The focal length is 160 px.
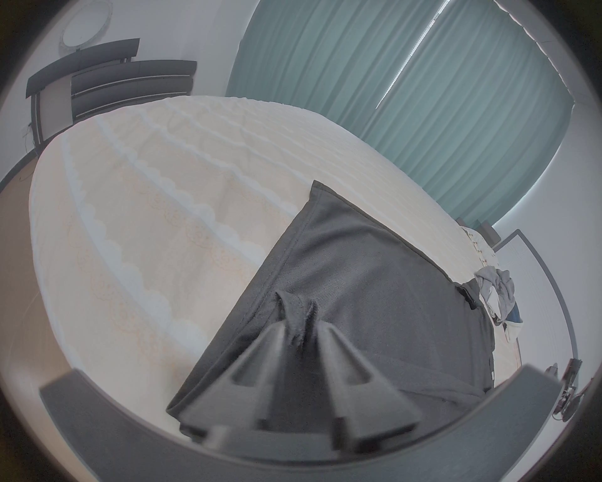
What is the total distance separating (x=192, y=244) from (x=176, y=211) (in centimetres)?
3.9

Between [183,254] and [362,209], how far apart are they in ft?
0.849

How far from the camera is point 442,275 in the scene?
10.11 inches

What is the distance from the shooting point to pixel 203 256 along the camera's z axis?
11.1cm

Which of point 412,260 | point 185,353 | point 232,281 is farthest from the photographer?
point 412,260

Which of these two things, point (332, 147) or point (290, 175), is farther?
point (332, 147)

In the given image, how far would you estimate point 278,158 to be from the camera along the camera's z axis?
25.5 centimetres

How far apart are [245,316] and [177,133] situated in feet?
0.940

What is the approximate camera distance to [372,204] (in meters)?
0.303

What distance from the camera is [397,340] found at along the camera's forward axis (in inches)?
5.15

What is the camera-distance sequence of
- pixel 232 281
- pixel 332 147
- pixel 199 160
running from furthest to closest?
1. pixel 332 147
2. pixel 199 160
3. pixel 232 281

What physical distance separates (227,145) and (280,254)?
205 mm

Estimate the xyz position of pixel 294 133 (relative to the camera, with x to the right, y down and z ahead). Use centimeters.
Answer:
(-1.5, -28.9, 39.0)

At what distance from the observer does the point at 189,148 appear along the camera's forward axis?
0.179 m

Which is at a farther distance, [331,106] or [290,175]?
[331,106]

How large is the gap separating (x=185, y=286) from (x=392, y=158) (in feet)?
5.494

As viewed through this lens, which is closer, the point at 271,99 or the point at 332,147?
the point at 332,147

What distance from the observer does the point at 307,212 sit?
19.0 centimetres

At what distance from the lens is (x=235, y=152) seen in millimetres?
215

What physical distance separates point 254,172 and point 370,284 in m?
0.196

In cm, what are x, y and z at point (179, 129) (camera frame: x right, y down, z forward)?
(-20.0, -18.7, 19.9)

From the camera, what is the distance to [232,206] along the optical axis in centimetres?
15.1

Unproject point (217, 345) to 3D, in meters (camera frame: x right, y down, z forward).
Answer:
(-0.049, 0.062, 0.081)
